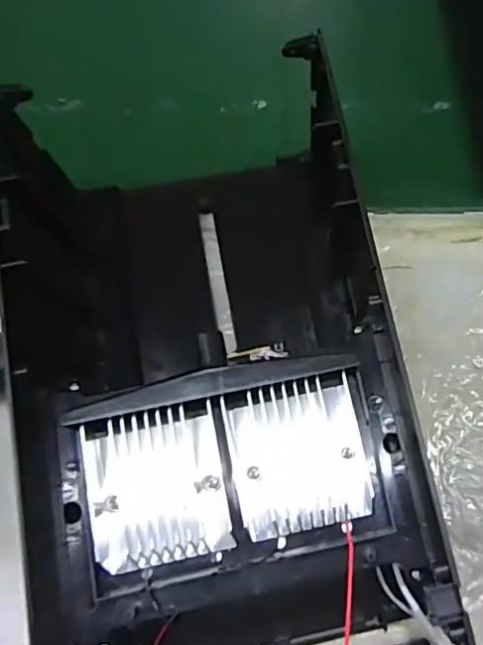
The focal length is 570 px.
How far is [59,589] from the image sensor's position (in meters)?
0.292

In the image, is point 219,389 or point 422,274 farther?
point 422,274

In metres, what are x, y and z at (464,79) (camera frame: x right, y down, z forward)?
(0.185, -0.200, 0.456)

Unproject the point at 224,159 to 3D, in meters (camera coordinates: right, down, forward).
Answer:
(-0.011, -0.133, 0.482)

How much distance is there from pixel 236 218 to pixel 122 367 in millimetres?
142

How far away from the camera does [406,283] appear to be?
0.422m

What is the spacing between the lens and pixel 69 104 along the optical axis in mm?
529

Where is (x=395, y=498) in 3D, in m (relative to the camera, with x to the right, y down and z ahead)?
(0.083, 0.094, 0.292)

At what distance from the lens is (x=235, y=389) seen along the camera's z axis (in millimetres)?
296

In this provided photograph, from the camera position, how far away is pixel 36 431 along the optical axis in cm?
31.0

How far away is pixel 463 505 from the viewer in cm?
37.3

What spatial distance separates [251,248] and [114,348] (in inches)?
4.93

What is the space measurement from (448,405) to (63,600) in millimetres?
269

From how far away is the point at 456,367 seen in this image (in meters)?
0.402

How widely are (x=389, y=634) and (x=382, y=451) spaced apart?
0.147m

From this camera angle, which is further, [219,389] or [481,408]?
[481,408]

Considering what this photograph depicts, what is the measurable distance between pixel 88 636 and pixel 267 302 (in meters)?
0.240

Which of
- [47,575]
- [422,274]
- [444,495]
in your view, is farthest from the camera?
[422,274]

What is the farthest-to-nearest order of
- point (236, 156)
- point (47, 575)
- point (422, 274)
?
point (236, 156) > point (422, 274) > point (47, 575)

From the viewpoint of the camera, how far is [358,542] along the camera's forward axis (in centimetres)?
28.8

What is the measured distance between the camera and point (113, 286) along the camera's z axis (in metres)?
0.430

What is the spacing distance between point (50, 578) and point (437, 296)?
309 millimetres
